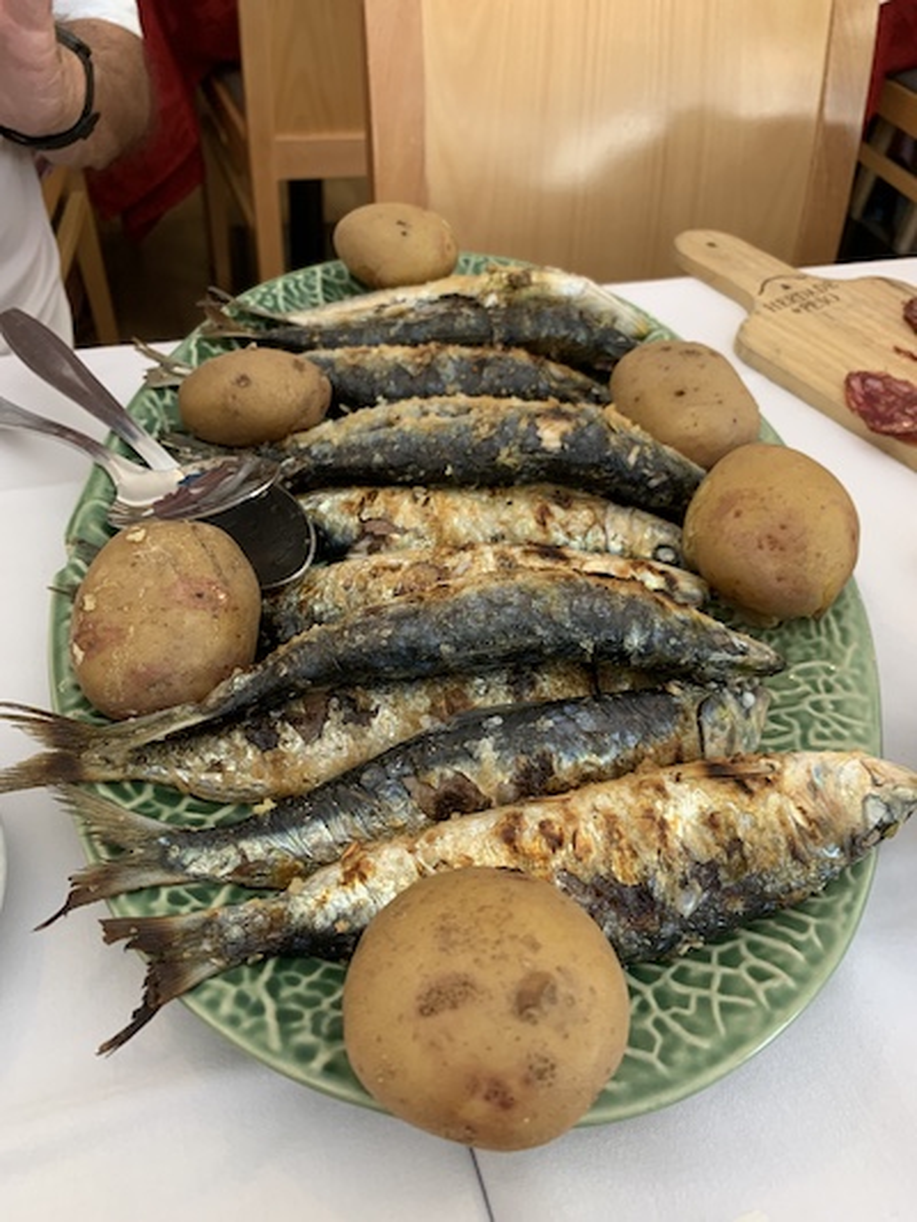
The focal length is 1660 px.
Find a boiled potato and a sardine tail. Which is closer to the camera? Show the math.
Boiled potato: pixel (484, 1009), depth ≈ 39.1 cm
Sardine tail: pixel (115, 835), depth ≈ 47.2 cm
Depths: 39.1 < 47.2
Closer to the camera: boiled potato
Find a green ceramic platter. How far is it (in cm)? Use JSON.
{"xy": [670, 998], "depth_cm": 44.7}
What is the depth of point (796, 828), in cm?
46.8
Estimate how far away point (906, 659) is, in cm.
59.3
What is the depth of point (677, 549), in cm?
59.5
